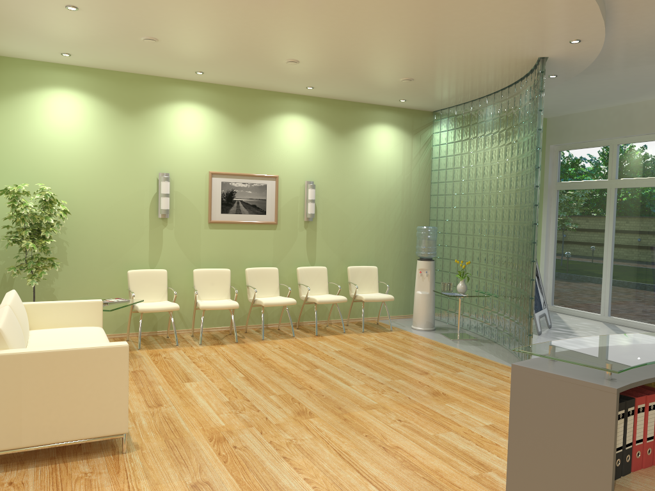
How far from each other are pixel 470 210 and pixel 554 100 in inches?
89.8

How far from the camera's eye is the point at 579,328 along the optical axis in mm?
8688

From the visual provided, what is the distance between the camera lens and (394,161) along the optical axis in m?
8.92

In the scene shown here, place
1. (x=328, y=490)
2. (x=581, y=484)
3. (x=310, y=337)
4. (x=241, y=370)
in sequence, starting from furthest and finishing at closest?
(x=310, y=337)
(x=241, y=370)
(x=328, y=490)
(x=581, y=484)

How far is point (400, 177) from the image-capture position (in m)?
8.98

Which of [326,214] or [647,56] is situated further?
[326,214]

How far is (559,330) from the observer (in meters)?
8.49

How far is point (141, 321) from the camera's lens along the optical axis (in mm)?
6746

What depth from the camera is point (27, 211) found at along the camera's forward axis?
21.2 feet

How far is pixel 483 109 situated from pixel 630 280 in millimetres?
3729

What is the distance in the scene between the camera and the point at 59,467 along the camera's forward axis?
11.8ft

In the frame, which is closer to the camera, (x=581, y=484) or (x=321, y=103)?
(x=581, y=484)

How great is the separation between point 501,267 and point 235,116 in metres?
4.09

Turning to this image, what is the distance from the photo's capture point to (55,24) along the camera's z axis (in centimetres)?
532

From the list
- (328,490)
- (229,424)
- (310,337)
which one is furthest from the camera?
(310,337)

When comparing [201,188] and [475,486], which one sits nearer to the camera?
[475,486]

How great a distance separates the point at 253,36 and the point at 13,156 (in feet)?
10.8

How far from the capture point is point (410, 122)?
901 cm

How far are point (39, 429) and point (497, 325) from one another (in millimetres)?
5637

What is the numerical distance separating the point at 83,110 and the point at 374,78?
141 inches

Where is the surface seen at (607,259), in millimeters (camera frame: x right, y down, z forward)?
(4601, 226, 9305)

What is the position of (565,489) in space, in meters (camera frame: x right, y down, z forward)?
(0.86, 0.89, 2.06)

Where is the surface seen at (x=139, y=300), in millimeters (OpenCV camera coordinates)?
(-2118, 622, 6379)
